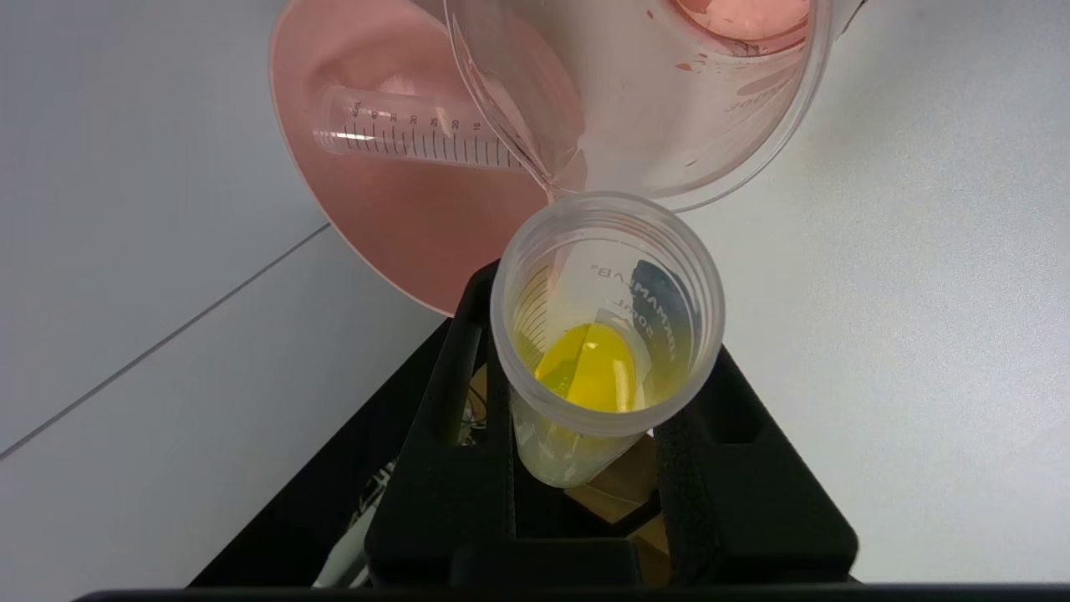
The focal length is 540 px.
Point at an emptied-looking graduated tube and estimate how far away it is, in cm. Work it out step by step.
Pixel: (395, 126)
Edge pixels: (418, 160), (425, 97)
Apparent size = sqrt((425 - 418)^2 + (160 - 97)^2) = 63 px
Physical size: about 2.7 cm
Distance = focal length * physical size / apparent size = 540 * 2.7 / 63 = 23.1 cm
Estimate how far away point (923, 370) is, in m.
0.233
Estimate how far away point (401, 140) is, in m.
0.238
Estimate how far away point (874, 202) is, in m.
0.201
